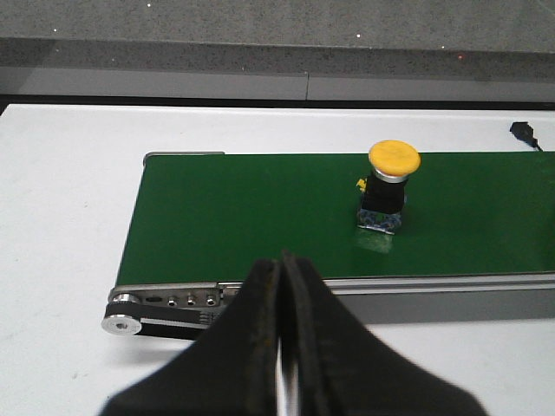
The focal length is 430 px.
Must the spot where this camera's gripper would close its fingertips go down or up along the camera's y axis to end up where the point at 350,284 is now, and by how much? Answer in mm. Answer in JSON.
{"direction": "down", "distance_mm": 41}

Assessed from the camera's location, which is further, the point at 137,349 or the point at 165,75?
the point at 165,75

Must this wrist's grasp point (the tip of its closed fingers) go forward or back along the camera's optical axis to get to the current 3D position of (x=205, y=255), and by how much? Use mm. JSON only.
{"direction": "forward", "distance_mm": 225}

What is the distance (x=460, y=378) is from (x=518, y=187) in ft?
0.610

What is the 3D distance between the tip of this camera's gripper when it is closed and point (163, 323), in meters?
0.226

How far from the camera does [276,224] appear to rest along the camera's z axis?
369mm

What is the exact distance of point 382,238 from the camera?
1.183 ft

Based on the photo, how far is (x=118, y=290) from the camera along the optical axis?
313 mm

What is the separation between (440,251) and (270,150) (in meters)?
0.262

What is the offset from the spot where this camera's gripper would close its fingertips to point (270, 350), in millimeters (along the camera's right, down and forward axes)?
(-1, -8, -48)

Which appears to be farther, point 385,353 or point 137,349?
point 137,349

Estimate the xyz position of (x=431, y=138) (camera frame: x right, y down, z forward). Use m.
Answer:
(0.206, -0.070, 0.578)

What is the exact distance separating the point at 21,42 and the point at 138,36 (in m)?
0.142

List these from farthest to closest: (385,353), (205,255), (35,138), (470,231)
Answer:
(35,138)
(470,231)
(205,255)
(385,353)

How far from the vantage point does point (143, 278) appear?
32.3cm

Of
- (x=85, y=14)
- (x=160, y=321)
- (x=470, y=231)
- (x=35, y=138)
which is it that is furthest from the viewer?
(x=85, y=14)

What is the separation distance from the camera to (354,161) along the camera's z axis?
0.432 metres

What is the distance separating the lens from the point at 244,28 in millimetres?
576

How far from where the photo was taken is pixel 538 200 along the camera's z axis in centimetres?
40.0

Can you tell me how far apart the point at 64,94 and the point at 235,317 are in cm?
60.8

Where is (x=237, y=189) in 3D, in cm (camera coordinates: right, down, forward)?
(-3.8, -0.1, 39.8)

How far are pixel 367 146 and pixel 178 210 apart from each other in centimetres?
28.8

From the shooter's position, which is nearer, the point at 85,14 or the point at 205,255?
the point at 205,255

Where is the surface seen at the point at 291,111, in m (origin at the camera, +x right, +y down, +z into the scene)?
(0.019, -0.113, 0.611)

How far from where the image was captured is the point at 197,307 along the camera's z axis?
0.326 m

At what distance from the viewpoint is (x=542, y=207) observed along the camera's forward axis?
1.292 feet

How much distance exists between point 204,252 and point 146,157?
134 mm
